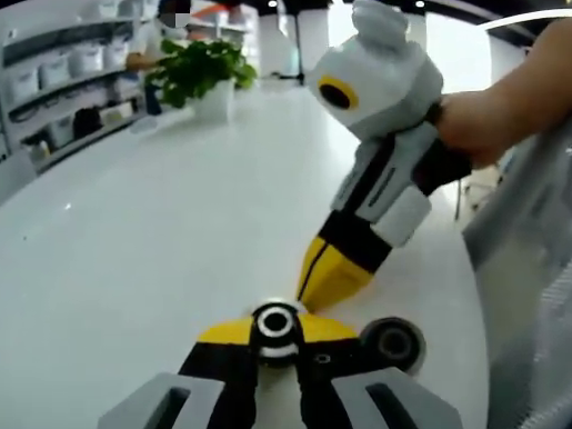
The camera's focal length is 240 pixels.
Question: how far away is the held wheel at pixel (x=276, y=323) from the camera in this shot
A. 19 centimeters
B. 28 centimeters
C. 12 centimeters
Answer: C. 12 centimeters

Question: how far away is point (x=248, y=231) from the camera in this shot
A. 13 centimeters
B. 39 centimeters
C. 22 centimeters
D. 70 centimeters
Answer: C. 22 centimeters

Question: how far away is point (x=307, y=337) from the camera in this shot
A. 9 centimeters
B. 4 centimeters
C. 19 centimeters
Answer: A. 9 centimeters

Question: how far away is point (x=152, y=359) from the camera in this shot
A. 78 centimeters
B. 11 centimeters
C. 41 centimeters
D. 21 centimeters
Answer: B. 11 centimeters

